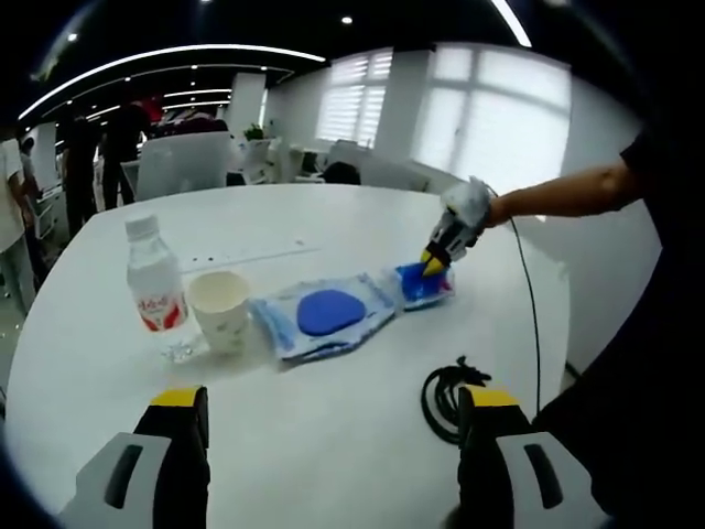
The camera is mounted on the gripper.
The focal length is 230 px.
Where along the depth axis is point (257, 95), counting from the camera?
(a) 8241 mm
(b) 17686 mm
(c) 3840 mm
c
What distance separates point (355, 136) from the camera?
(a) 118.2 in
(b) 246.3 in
a
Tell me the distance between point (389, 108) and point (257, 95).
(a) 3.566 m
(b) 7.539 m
a
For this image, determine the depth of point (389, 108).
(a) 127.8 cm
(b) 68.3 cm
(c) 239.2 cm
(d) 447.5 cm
c
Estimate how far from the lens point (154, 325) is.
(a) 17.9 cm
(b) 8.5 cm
a
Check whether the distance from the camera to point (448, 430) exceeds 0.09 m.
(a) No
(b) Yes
b
